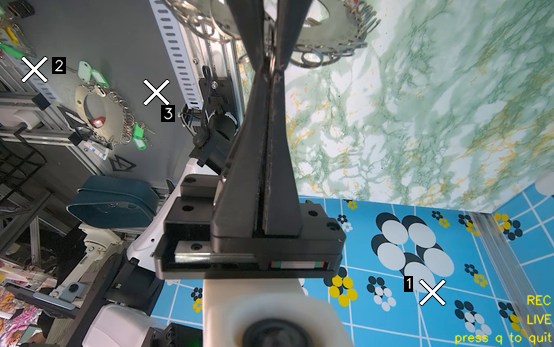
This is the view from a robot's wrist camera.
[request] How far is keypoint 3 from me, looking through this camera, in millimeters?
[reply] 481
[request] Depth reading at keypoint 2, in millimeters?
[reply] 470
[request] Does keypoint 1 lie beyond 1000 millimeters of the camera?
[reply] No.
